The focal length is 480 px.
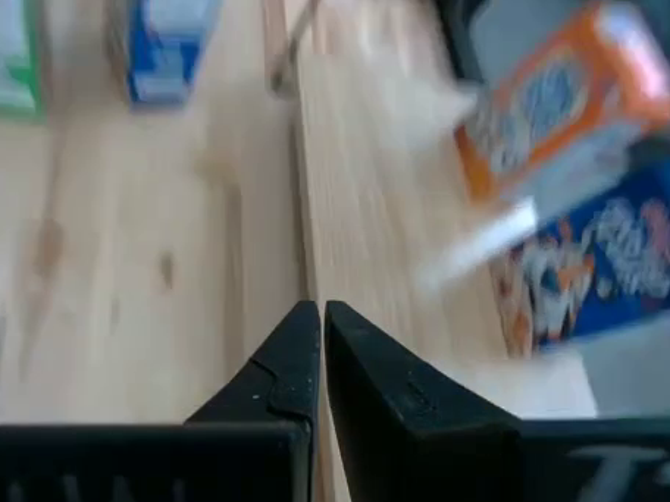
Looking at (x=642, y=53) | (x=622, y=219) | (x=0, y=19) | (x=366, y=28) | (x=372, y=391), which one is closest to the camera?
(x=372, y=391)

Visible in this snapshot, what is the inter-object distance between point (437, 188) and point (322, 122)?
0.314 ft

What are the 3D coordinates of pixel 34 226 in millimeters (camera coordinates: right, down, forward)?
(-170, -14, 255)

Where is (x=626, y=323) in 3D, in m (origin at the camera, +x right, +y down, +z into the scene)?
(0.145, 0.036, 0.254)

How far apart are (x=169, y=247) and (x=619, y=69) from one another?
0.278 meters

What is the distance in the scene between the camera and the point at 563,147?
30.5cm

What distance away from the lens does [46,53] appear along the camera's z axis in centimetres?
28.1

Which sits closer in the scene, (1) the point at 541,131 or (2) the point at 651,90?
(2) the point at 651,90

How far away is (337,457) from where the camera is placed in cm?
23.5

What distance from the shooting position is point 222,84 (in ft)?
1.189

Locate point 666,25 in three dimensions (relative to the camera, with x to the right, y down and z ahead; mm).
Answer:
(1855, -1271, 2866)

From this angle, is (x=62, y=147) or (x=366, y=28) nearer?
(x=62, y=147)

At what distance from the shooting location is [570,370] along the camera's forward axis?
334 mm

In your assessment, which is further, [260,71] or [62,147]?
[260,71]

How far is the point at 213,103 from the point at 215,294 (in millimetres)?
152

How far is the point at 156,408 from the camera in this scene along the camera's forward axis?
24.6 centimetres

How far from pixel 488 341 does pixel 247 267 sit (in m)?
0.159

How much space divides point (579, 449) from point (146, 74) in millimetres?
318

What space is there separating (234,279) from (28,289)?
11.5 cm

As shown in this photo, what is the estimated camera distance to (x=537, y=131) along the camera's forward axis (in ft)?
1.053

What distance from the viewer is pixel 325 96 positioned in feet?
1.127

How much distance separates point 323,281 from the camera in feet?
0.910

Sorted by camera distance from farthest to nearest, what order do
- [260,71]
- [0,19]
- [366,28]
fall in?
[366,28], [260,71], [0,19]
